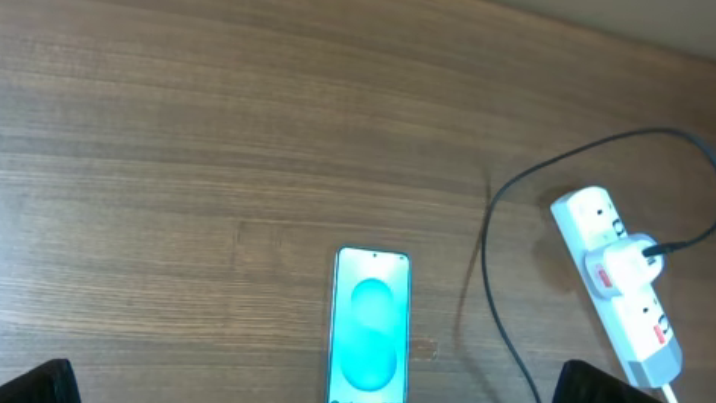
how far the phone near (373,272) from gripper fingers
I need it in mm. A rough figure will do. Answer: 345
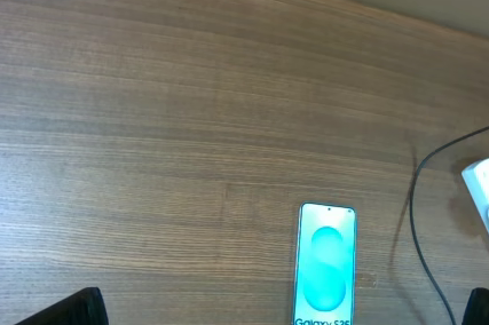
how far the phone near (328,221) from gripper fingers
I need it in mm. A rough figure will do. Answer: 345
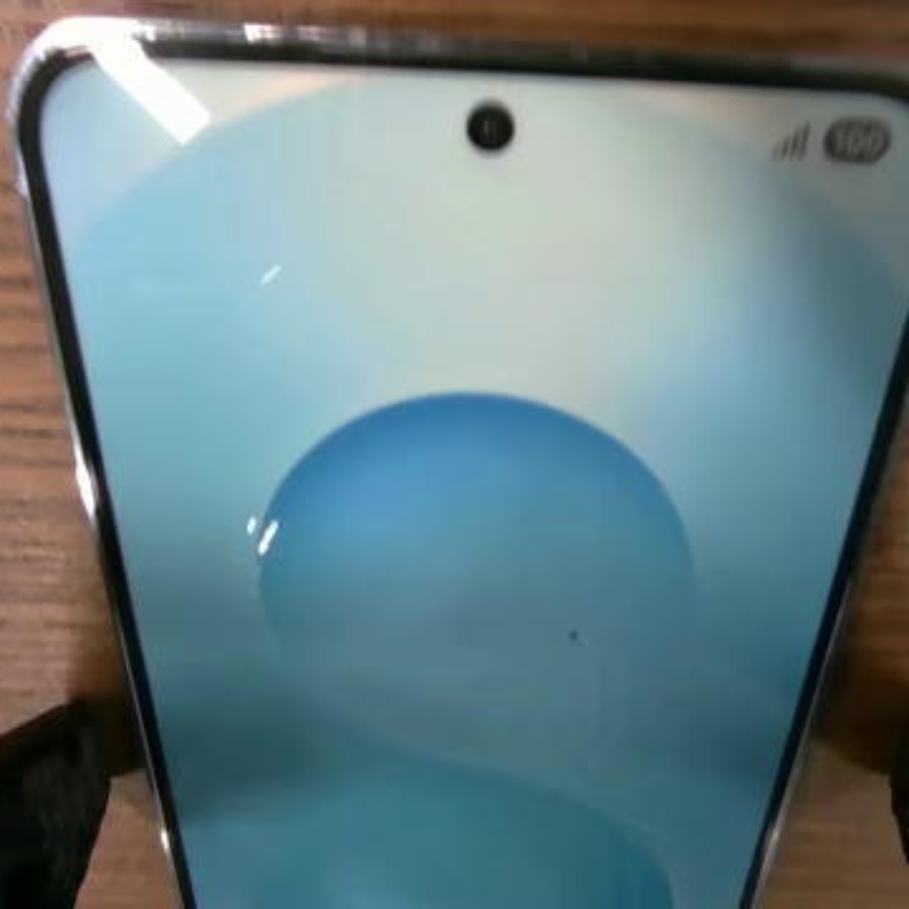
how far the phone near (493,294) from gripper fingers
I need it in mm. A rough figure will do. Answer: 54
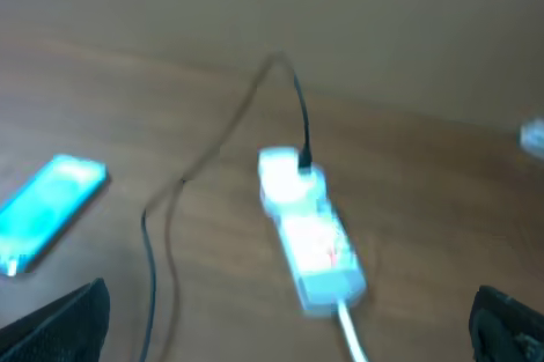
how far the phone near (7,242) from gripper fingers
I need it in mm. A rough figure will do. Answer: 377
